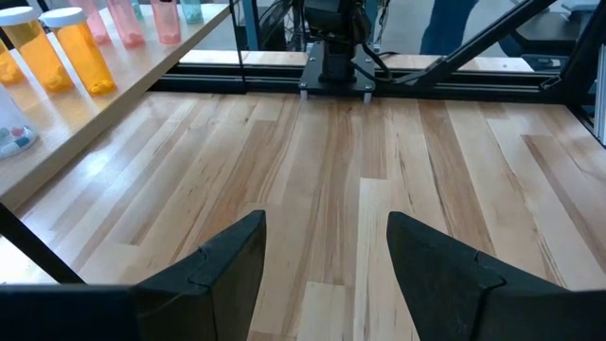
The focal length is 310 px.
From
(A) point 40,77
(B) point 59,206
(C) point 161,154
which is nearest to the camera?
(A) point 40,77

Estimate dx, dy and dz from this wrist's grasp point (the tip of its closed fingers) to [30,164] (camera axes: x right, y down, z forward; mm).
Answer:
(-186, -25, 85)

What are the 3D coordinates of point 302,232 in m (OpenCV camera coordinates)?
(-0.003, 0.064, 0.331)

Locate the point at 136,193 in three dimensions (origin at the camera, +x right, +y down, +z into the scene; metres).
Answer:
(-0.212, 0.026, 0.385)

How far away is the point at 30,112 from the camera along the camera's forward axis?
0.245m

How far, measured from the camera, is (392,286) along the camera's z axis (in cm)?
28.1

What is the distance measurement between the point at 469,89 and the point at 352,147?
241 mm

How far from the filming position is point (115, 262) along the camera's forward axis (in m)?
0.311

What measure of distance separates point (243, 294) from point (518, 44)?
2215 millimetres

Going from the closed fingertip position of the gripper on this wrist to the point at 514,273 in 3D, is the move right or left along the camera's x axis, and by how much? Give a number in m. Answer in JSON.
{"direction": "right", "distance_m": 0.034}

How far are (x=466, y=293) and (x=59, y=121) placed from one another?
286 millimetres

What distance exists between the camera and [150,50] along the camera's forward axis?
33.5 cm

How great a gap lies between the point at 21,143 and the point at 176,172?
209 millimetres

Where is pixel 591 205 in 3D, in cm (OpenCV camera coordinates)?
(32.0, 3.6, 34.0)

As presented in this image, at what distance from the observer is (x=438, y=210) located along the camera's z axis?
1.128 ft

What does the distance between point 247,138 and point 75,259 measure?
10.02 inches

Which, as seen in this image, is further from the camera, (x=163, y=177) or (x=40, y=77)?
(x=163, y=177)

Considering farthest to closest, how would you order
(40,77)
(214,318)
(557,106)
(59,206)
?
(557,106) > (59,206) > (40,77) > (214,318)

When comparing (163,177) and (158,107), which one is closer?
(163,177)

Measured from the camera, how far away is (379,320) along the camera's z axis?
10.22 inches

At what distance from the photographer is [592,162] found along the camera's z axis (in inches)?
15.37

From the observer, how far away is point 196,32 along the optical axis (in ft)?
1.236

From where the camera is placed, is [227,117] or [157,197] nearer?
[157,197]

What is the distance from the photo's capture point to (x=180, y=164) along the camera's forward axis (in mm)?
425

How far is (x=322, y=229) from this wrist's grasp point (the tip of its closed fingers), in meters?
0.227

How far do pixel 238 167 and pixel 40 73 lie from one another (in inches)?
8.68

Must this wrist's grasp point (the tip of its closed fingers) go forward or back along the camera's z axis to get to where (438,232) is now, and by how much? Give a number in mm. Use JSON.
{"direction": "back", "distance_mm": 23}
